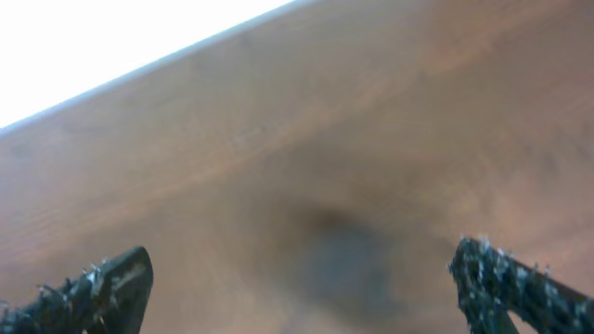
> Length of the straight line joining the spot at pixel 458,53 and the spot at pixel 432,292?
[a] 324 millimeters
[b] 193 millimeters
[a]
> Q: distance between the spot at pixel 137,57 and the spot at pixel 16,56?
[a] 389 millimeters
[b] 844 millimeters
[c] 1828 millimeters
[d] 180 millimeters
[d]
> depth of the spot at pixel 495,113
[a] 164 millimeters
[b] 333 millimeters
[c] 677 millimeters
[b]
> how far away is the spot at pixel 276,238 from the spot at pixel 63,246
[a] 261 millimeters
[b] 548 millimeters
[a]
